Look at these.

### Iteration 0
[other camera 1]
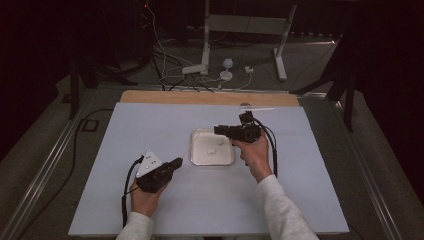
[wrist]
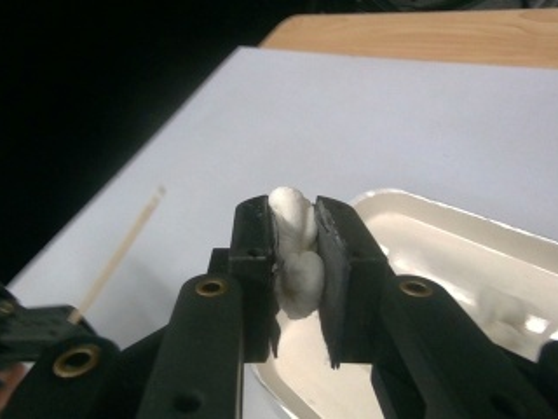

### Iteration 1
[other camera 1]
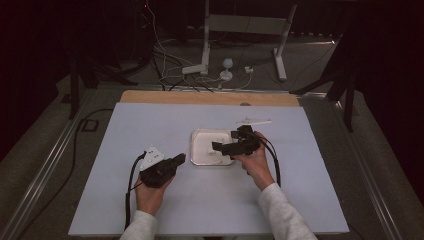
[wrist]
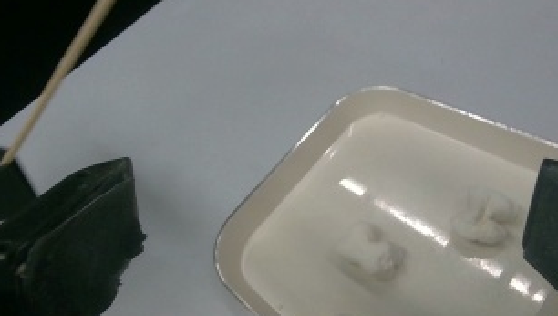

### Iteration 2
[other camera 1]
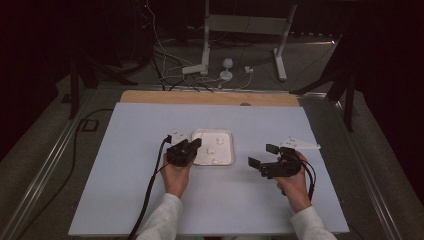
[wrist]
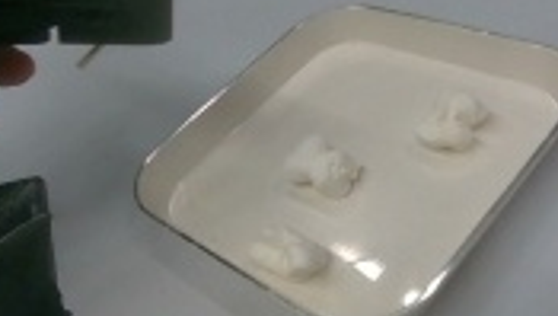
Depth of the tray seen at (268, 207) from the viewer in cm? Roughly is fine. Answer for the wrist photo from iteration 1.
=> 23 centimetres
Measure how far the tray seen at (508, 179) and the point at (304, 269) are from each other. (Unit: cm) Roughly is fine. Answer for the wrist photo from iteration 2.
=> 8 centimetres
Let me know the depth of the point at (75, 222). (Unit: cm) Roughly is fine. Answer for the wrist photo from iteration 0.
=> 46 centimetres
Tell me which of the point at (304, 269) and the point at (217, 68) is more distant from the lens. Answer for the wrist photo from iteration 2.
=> the point at (217, 68)
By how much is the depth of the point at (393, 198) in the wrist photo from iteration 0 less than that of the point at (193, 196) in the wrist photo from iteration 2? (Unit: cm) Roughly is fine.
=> 5 centimetres
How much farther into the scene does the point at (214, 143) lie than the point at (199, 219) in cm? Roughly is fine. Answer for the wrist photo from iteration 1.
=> 4 centimetres
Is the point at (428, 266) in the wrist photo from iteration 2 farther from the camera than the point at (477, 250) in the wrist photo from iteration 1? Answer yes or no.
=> yes
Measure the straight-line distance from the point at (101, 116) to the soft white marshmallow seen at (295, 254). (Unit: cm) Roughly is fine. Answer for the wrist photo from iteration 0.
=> 80 centimetres
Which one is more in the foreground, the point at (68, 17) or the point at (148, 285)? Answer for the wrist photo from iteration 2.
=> the point at (68, 17)
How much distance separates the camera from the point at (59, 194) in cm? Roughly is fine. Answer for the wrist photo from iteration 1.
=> 7 centimetres
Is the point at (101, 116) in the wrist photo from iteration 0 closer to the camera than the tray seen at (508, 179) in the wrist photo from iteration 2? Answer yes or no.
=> no
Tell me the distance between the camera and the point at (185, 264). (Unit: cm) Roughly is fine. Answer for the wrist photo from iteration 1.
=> 24 centimetres
